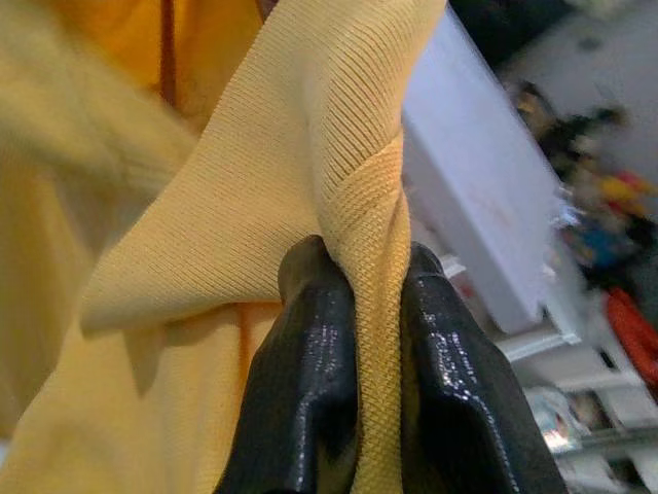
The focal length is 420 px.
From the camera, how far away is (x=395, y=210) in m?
0.073

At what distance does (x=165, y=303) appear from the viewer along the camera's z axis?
11.2cm

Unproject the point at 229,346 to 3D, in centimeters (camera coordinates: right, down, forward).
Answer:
(-2.5, 2.6, 10.5)

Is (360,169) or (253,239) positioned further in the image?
(253,239)

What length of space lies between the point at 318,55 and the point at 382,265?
4.7cm

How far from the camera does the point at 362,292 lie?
67mm

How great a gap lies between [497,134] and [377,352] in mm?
810

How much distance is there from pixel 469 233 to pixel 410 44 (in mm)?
433

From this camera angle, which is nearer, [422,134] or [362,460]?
[362,460]

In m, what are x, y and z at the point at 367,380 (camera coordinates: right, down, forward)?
(0.006, 0.021, 0.065)

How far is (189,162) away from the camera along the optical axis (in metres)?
0.123

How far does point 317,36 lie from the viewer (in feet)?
0.290

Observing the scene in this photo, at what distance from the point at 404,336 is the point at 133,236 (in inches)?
3.50

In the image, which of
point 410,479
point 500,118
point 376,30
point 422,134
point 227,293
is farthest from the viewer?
point 500,118

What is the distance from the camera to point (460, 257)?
0.501 meters

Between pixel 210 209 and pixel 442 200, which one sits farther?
pixel 442 200

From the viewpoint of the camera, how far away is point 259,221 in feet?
0.352

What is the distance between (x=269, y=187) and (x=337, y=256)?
0.145 feet

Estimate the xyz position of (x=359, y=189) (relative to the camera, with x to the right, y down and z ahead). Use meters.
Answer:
(0.005, -0.009, 0.072)

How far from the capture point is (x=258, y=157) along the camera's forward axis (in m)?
0.113

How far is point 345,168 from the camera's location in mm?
74

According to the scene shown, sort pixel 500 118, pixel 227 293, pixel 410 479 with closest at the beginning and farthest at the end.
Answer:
1. pixel 410 479
2. pixel 227 293
3. pixel 500 118

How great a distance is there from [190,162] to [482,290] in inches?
17.63
